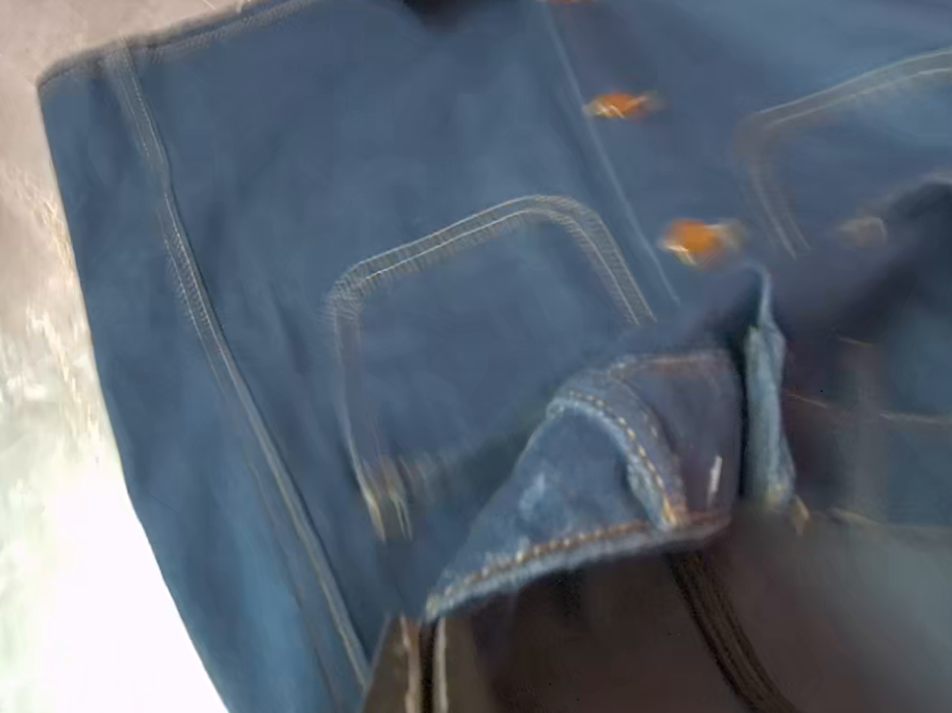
<question>Give the lateral move that would center the gripper on the denim. Report lengths in centimeters.</question>
<answer>Right 0.7 cm.</answer>
<question>how far is the denim in front of gripper along the direction its pointing
a) 23.2 cm
b) 15.8 cm</question>
<answer>b</answer>
